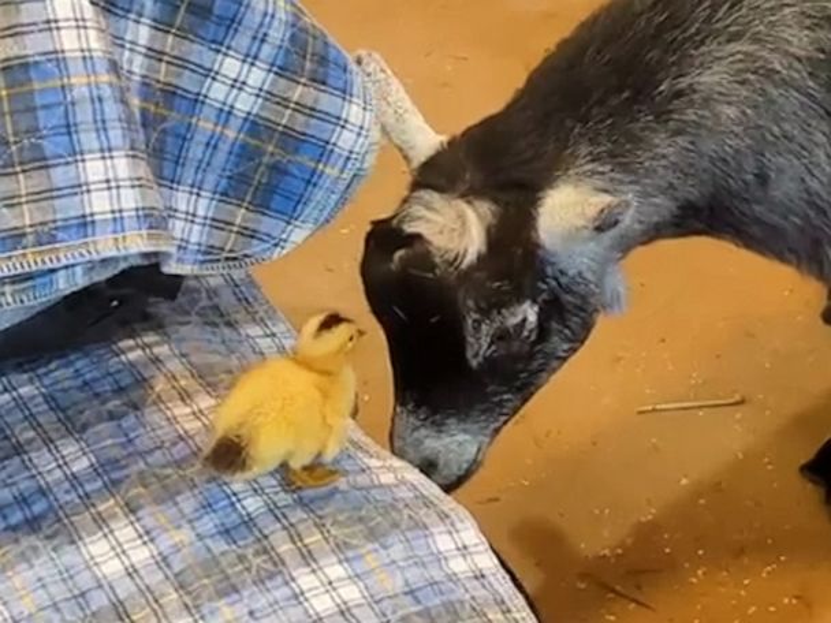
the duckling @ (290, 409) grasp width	7 cm
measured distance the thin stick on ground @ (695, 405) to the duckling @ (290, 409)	63 cm
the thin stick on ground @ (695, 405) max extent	9 cm
